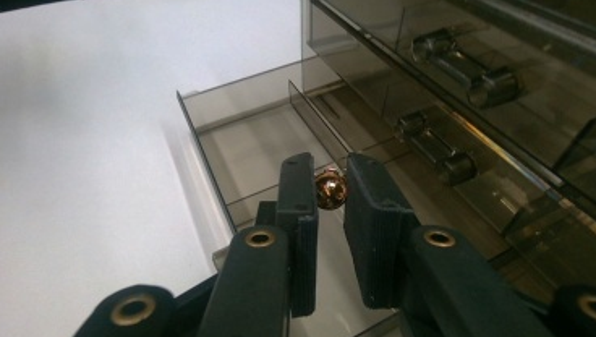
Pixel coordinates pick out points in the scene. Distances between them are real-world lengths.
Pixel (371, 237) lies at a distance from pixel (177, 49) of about 27.5 centimetres.
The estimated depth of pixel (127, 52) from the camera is 29.0 centimetres.
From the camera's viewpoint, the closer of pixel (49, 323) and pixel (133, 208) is pixel (49, 323).
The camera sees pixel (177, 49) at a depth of 29.4 centimetres.
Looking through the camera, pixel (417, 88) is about 13.8 centimetres away.
